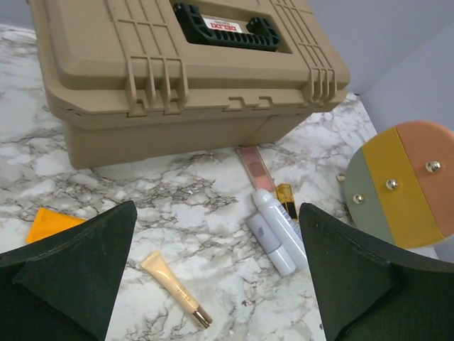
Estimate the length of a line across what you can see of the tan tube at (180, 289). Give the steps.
Physical size ≈ 12.6 cm
Edges: (148, 257), (211, 321)
Size in the image = √((211 − 148)² + (321 − 257)²) = 90 px
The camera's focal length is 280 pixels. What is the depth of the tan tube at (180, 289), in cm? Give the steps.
Depth = focal length × physical size / size in the image = 280 × 12.6 / 90 = 39.2 cm
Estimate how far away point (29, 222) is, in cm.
35.1
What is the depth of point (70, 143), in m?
0.335
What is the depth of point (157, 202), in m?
0.439
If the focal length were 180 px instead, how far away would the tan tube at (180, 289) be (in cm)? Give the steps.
Depth = focal length × physical size / size in the image = 180 × 12.6 / 90 = 25.2 cm
